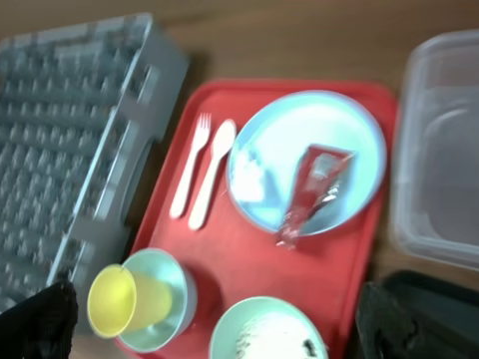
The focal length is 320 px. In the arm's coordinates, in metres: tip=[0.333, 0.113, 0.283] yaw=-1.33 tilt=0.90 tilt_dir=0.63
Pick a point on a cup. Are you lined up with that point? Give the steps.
Cup: at (123, 312)
Going straight down, the gripper lands at: (336, 306)
Error right in the picture ≈ -0.232 m
Error up in the picture ≈ -0.009 m
Picture right, in the arm's axes = (cos(yaw), sin(yaw)) = (cos(-1.33), sin(-1.33)) = (0.238, -0.971)
Picture up, in the arm's axes = (-sin(yaw), cos(yaw)) = (0.971, 0.238)
Move = error right · picture right + error up · picture up = -0.232 · (0.238, -0.971) + (-0.009) · (0.971, 0.238) = (-0.064, 0.223) m
New position = tip + move = (0.333, 0.113) + (-0.064, 0.223) = (0.269, 0.336) m
Distance to move = √((-0.064)² + 0.223²) = 0.232 m
Lined up (within 0.02 m)? 0.232 ≥ 0.02, so no
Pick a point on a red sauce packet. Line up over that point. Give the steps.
Red sauce packet: at (324, 161)
Going straight down, the gripper lands at: (336, 306)
Error right in the picture ≈ 0.008 m (as if seen from straight overhead; perspective puts the point's pixel left of the landing spot)
Error up in the picture ≈ 0.161 m
Picture right, in the arm's axes = (cos(yaw), sin(yaw)) = (cos(-1.33), sin(-1.33)) = (0.238, -0.971)
Picture up, in the arm's axes = (-sin(yaw), cos(yaw)) = (0.971, 0.238)
Move = error right · picture right + error up · picture up = 0.008 · (0.238, -0.971) + 0.161 · (0.971, 0.238) = (0.158, 0.031) m
New position = tip + move = (0.333, 0.113) + (0.158, 0.031) = (0.491, 0.144) m
Distance to move = √(0.158² + 0.031²) = 0.161 m
Lined up already (within 0.02 m)? 0.161 ≥ 0.02, so no
